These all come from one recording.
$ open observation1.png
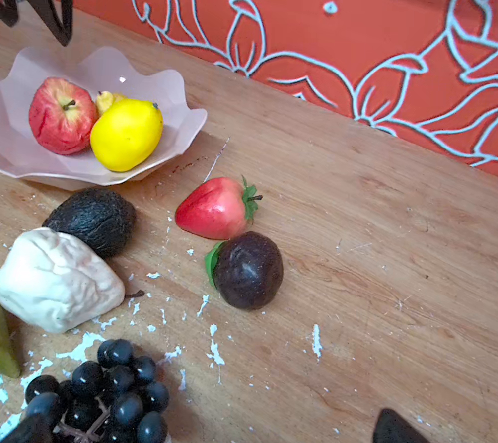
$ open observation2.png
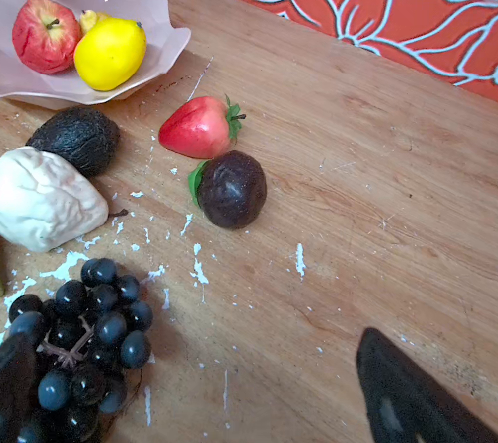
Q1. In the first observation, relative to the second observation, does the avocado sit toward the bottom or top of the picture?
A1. bottom

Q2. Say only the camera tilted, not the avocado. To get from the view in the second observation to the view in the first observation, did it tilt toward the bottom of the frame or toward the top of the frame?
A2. toward the top of the frame

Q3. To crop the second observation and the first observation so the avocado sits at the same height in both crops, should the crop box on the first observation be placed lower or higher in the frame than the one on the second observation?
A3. lower

